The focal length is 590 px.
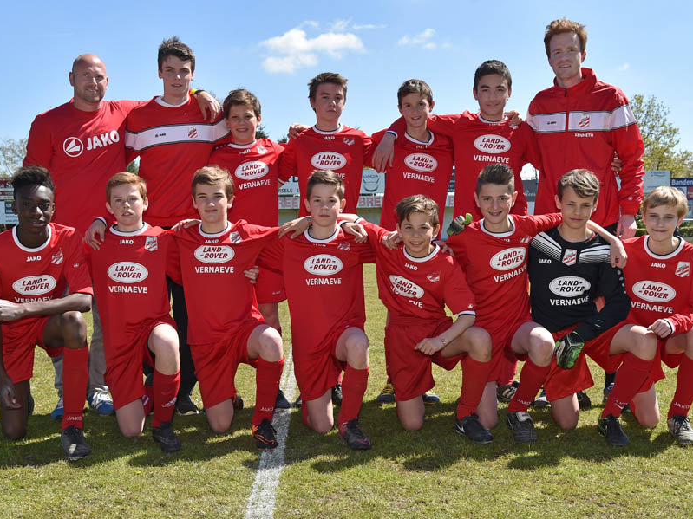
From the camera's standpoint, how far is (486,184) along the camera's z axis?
12.6ft

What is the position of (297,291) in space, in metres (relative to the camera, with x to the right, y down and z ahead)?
(-0.33, 0.21, 3.86)

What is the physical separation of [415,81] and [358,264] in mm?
1649

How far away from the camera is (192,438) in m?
3.63

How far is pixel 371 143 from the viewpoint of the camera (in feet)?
16.2

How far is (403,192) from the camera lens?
4.76 metres

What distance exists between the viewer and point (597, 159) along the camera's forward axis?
14.7 feet

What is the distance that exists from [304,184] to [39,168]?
196 centimetres

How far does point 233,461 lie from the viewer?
323 cm

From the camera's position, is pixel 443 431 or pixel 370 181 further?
pixel 370 181

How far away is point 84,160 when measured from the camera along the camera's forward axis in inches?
170

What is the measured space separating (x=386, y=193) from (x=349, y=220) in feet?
3.18

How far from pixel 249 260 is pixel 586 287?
223 cm

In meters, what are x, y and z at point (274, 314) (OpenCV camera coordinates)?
(-0.57, 0.44, 4.61)

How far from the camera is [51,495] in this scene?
2.82 meters

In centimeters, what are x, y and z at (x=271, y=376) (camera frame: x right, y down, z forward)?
(-46, 72, 363)

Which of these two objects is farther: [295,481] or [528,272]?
[528,272]

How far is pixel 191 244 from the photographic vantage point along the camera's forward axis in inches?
152

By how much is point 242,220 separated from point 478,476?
224cm

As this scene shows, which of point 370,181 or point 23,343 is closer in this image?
point 23,343

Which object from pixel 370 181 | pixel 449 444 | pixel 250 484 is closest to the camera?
pixel 250 484

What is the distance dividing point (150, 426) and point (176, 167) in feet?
6.20

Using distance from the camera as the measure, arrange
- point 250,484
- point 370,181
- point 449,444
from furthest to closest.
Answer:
point 370,181 > point 449,444 > point 250,484
